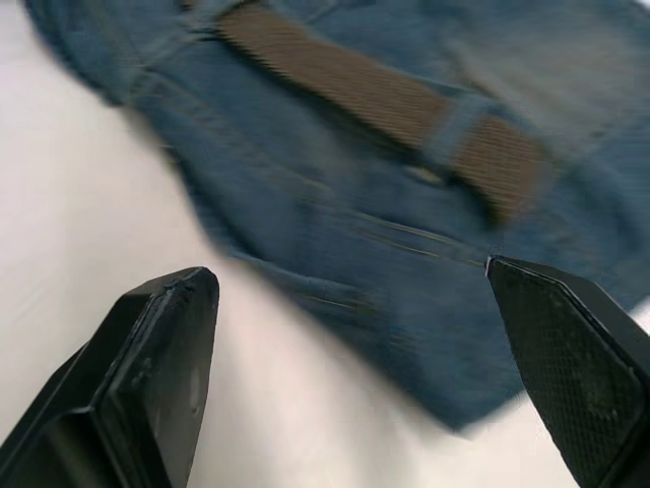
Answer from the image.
1. Can you tell how much farther the camera is from the spot at pixel (340, 194) than from the spot at pixel (570, 316)?
[A] 26 mm [B] 186 mm [C] 97 mm [D] 51 mm
C
2. Can you tell how much farther the camera is from the spot at pixel (439, 184) than from the spot at pixel (208, 353)?
[A] 39 mm [B] 70 mm
B
3. whats closer to the camera the spot at pixel (337, 353) or the spot at pixel (159, 283)
[A] the spot at pixel (337, 353) [B] the spot at pixel (159, 283)
B
4. In the actual world, the spot at pixel (184, 469) is how far from the spot at pixel (208, 353)?
26 mm
5. Depth reading at the spot at pixel (184, 469)?
[A] 69 mm [B] 45 mm
A
6. What is the true 3D distance from the spot at pixel (337, 353) to the spot at pixel (570, 316)?
[A] 95 mm [B] 22 mm [C] 59 mm [D] 36 mm
A
